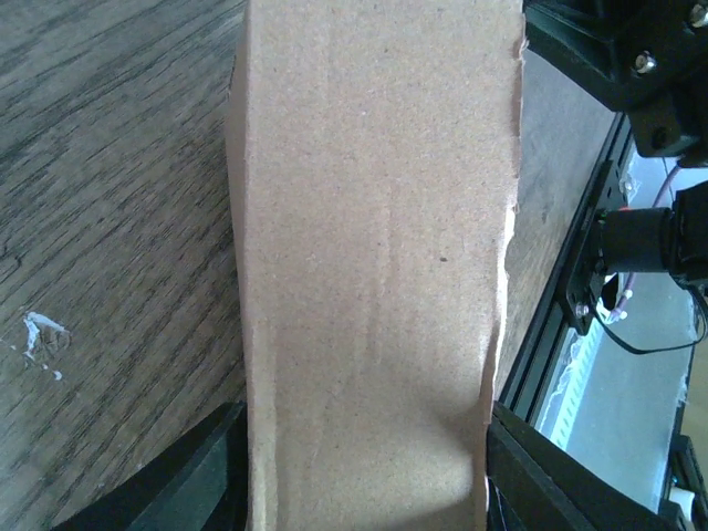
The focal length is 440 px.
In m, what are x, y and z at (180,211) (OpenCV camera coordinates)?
(-0.068, -0.022, 0.165)

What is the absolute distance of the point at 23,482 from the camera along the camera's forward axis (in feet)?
0.434

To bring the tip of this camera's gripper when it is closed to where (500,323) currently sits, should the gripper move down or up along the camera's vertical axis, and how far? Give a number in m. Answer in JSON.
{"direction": "up", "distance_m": 0.024}

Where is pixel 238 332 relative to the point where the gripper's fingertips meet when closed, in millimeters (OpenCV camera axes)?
(-51, -8, 87)

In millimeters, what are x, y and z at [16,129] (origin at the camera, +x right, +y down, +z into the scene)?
(-105, -43, 131)

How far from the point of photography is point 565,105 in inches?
16.27

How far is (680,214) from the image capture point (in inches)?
14.98

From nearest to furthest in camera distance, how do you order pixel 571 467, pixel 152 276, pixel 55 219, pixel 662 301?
pixel 571 467 < pixel 55 219 < pixel 152 276 < pixel 662 301

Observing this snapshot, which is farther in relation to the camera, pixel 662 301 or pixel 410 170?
pixel 662 301

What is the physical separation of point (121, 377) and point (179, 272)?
1.66 inches

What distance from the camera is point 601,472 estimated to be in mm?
478

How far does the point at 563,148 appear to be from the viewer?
0.410 m

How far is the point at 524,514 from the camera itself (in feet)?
0.227

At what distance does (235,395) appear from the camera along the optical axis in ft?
0.593

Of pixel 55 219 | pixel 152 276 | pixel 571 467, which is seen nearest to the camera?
pixel 571 467

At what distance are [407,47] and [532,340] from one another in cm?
33.5

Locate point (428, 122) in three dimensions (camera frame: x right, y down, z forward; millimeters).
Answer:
(12, -26, 76)

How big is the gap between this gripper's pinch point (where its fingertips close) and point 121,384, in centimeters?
10.1

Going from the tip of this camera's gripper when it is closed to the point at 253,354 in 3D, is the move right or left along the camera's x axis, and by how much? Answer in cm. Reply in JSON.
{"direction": "left", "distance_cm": 1.9}

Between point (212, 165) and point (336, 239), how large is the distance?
0.118 metres

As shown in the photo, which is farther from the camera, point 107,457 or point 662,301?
point 662,301

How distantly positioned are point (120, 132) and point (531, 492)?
0.161 meters

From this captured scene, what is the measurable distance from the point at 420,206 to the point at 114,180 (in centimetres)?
12.1

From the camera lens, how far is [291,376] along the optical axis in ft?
0.254

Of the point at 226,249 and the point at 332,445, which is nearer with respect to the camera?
the point at 332,445

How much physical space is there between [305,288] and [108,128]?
0.117 m

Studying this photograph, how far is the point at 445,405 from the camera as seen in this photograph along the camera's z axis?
8.2 centimetres
